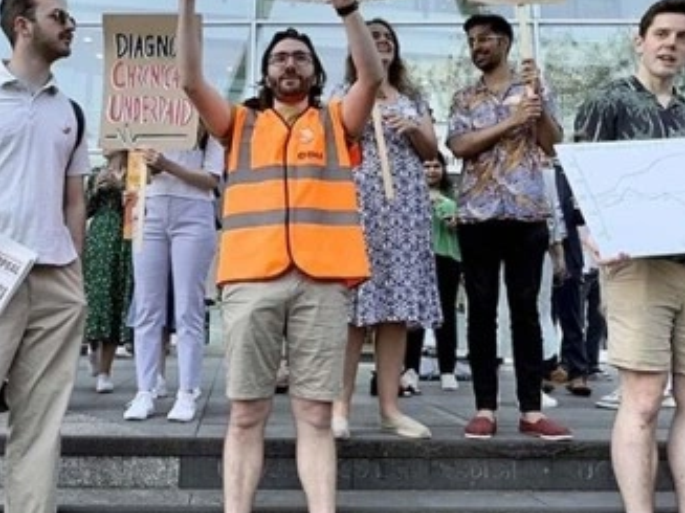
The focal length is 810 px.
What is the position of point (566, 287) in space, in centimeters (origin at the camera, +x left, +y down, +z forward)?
(-178, 24, 664)

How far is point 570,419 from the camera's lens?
16.3ft

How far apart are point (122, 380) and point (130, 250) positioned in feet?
4.45

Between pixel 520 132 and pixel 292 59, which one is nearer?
pixel 292 59

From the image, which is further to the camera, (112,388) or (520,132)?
(112,388)

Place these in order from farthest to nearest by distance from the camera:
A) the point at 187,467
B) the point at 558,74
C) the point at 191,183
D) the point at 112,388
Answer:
the point at 558,74, the point at 112,388, the point at 191,183, the point at 187,467

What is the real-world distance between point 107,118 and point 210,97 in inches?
83.4

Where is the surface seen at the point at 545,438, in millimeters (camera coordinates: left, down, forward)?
(-935, 842, 3877)

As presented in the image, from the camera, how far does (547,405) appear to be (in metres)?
5.61

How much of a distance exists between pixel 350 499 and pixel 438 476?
1.49 feet

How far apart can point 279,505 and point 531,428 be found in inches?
53.8

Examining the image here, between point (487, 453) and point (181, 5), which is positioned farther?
point (487, 453)

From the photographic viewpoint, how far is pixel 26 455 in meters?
2.98

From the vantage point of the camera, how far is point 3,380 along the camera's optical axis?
295 centimetres

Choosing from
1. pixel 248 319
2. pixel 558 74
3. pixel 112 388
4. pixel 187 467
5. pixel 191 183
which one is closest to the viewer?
pixel 248 319

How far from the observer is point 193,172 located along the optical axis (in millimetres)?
4527

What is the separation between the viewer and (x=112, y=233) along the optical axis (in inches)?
218

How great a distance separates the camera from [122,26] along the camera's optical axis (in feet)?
16.6

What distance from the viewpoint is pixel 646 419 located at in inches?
125

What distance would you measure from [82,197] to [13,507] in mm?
1227

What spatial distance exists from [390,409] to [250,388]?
1.26m

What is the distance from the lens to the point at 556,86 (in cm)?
1123

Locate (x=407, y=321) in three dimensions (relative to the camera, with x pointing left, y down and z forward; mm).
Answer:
(-315, 318, 4068)
